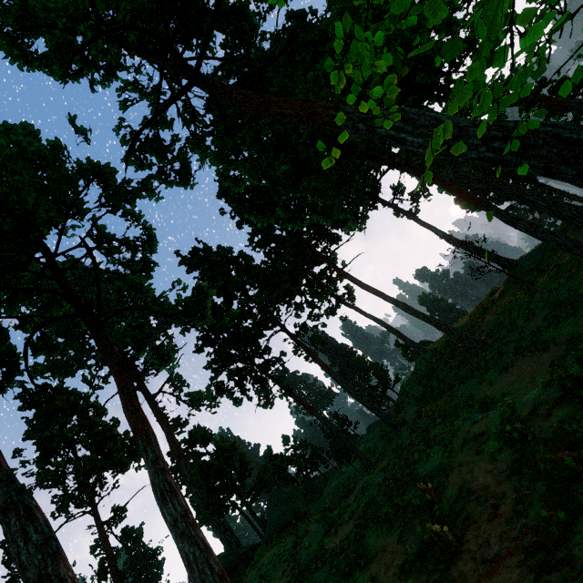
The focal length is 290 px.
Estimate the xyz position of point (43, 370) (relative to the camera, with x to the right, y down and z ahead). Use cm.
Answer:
(-3127, 993, 3672)

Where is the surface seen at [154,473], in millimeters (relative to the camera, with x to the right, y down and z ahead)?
(-4126, 5470, 8773)

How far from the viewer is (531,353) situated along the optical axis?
15.7m

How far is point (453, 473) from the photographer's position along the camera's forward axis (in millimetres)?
11438

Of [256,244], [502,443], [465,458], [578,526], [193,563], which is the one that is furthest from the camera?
[256,244]

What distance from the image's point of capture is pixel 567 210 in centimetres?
2034

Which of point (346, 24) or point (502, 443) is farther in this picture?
point (502, 443)

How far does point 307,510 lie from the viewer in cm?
2536

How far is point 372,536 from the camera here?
1220 cm

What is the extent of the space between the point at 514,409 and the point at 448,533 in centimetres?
514

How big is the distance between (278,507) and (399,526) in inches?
759

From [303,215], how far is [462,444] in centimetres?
1183

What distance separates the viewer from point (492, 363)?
18828 millimetres

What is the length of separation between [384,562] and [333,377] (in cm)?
1779

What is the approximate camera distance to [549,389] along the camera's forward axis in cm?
927

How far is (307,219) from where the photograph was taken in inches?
518

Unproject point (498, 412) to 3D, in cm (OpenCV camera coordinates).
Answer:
(792, 461, 1114)

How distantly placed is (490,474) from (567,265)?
50.7ft

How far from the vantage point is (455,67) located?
17.0 meters

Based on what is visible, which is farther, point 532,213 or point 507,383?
point 532,213

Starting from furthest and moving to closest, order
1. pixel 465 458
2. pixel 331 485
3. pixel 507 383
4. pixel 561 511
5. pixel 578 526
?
pixel 331 485 → pixel 507 383 → pixel 465 458 → pixel 561 511 → pixel 578 526

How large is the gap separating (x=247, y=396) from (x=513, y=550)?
84.1 feet

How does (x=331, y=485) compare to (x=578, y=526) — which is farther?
(x=331, y=485)
